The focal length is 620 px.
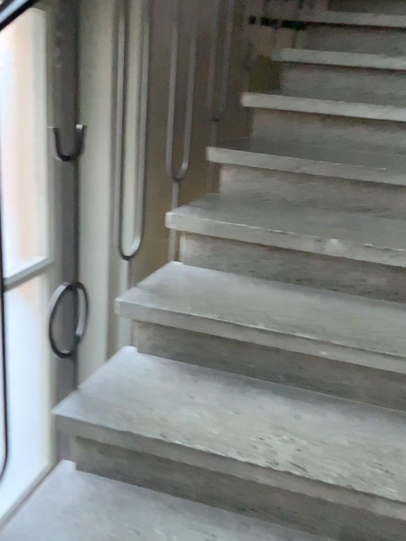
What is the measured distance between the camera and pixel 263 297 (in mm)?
1675

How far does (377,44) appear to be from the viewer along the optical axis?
2576 mm

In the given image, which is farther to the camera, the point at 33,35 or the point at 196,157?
the point at 196,157

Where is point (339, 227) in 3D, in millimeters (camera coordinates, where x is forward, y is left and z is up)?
(1774, -393, 124)

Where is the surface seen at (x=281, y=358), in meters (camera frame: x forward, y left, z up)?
(1.53, -0.19, -0.22)

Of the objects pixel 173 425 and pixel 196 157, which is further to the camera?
pixel 196 157

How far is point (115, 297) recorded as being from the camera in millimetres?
2333

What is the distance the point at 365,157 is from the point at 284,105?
392 mm

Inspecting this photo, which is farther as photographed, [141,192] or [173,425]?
[141,192]

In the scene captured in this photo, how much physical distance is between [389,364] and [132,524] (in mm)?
675

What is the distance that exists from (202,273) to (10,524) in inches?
33.4

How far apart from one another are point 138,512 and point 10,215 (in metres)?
1.21

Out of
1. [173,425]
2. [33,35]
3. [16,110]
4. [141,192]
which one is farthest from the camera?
[141,192]

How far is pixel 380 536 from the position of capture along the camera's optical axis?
1.25 meters

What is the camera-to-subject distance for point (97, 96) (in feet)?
7.07

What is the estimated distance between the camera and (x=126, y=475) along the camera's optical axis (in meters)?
1.40

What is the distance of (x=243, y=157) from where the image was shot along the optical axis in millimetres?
2070

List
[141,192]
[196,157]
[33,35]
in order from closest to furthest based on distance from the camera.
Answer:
[33,35] < [141,192] < [196,157]

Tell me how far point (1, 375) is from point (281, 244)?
955mm

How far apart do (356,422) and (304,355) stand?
20cm

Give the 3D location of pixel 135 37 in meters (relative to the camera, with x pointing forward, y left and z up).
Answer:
(2.22, 0.24, 0.82)

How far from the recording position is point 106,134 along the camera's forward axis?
219 centimetres

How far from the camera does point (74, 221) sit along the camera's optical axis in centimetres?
224
